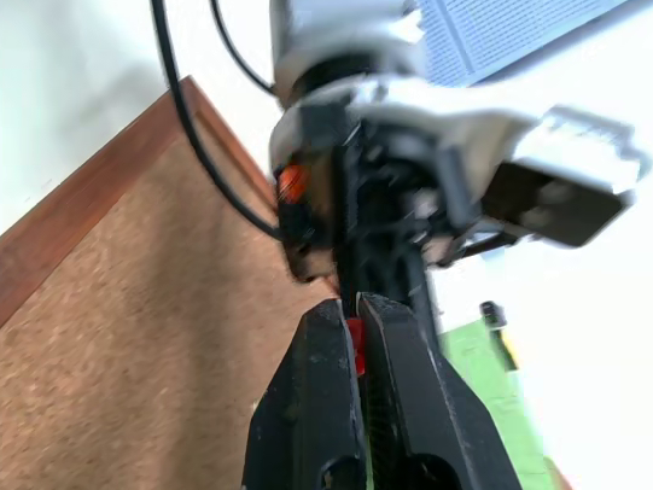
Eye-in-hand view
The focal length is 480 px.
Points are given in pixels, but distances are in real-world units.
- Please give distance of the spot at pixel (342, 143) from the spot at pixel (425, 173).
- About 2.7 centimetres.
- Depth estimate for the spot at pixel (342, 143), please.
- About 14.3 centimetres.
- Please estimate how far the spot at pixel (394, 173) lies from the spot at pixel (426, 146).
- Looks like 1.3 centimetres.
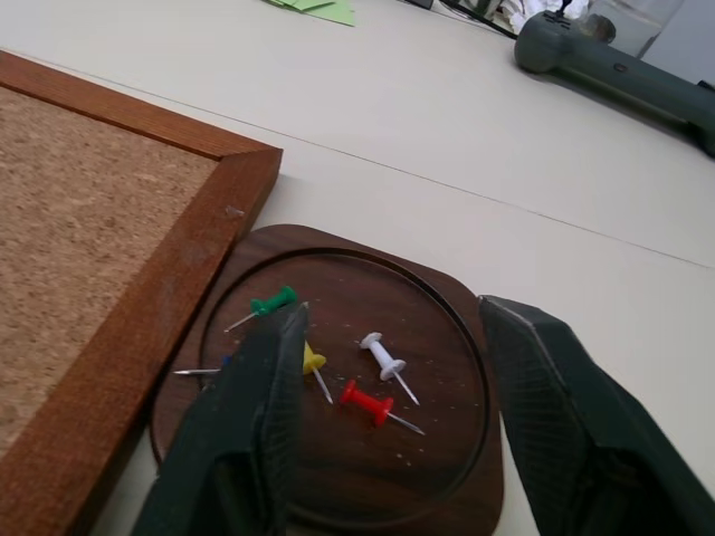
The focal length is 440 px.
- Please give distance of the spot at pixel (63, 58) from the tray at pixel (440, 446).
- About 22.2 centimetres.
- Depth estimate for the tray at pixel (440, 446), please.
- About 11.9 centimetres.
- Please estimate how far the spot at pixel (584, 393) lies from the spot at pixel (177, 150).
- Looks like 14.9 centimetres.
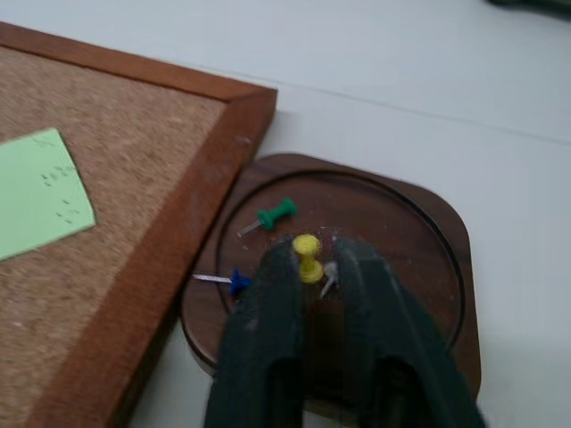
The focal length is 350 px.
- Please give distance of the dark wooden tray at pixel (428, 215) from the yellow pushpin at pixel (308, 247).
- About 6.8 centimetres.
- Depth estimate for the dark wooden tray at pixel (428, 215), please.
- About 13.6 centimetres.
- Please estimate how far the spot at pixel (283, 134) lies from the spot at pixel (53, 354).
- Looks like 12.6 centimetres.
